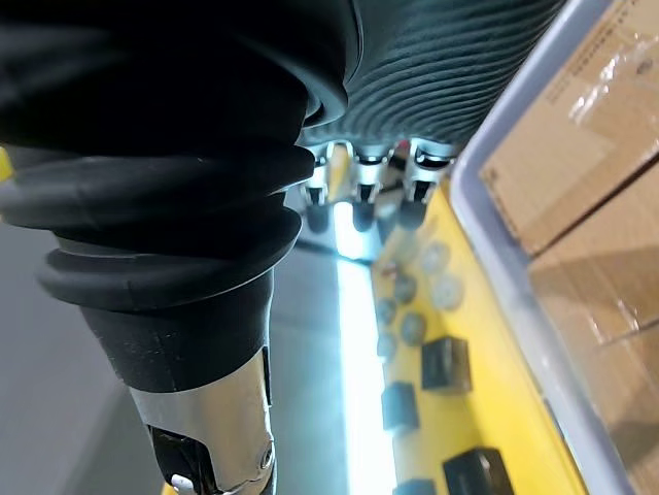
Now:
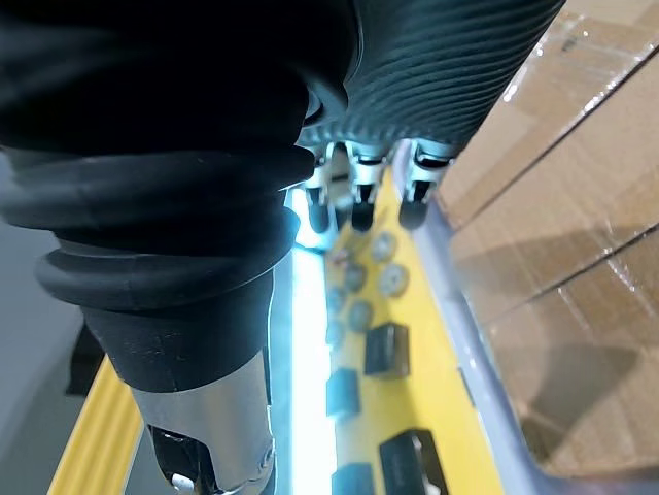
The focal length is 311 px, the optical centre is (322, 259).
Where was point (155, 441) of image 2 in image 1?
on the gripper
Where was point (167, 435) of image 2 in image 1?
on the gripper
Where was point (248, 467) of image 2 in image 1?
on the gripper
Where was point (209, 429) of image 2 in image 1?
on the gripper
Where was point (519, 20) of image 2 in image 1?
on the gripper
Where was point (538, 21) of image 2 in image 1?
on the gripper
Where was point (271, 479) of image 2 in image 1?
on the gripper
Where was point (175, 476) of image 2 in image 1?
on the gripper
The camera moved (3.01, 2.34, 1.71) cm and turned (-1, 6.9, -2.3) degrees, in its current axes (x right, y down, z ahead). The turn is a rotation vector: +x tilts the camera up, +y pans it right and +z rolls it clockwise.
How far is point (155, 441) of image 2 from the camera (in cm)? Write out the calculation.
In image 1: it moves with the camera, so can't triangulate
Depth ≈ 7.5 cm
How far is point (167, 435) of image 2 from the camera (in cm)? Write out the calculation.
In image 1: it moves with the camera, so can't triangulate
Depth ≈ 7.2 cm
